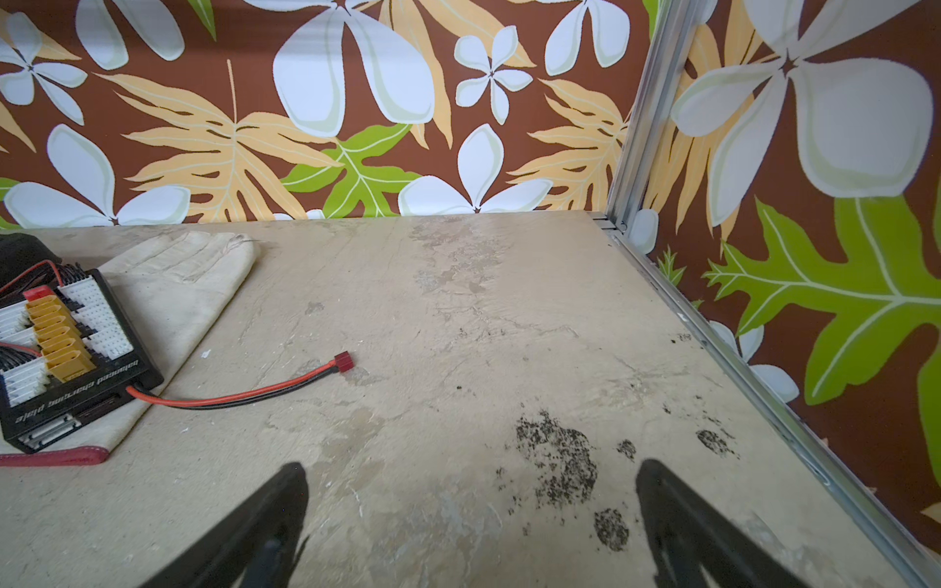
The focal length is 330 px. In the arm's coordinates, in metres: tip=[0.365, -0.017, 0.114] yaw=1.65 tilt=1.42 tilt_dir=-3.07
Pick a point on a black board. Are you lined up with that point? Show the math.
Black board: pixel (76, 377)
Where the gripper would land if lowered straight down: below the picture
Error right in the picture ≈ -0.246 m
Error up in the picture ≈ 0.098 m
Picture right, in the arm's axes = (cos(yaw), sin(yaw)) = (cos(1.65), sin(1.65)) = (-0.079, 0.997)
Picture up, in the arm's axes = (-sin(yaw), cos(yaw)) = (-0.997, -0.079)
Move = error right * picture right + error up * picture up = -0.246 * (-0.079, 0.997) + 0.098 * (-0.997, -0.079) = (-0.078, -0.253) m
Target = tip + move = (0.365, -0.017) + (-0.078, -0.253) = (0.287, -0.270) m
Distance to move = sqrt((-0.078)^2 + (-0.253)^2) = 0.265 m
Lined up (within 0.02 m)? 0.265 >= 0.02, so no
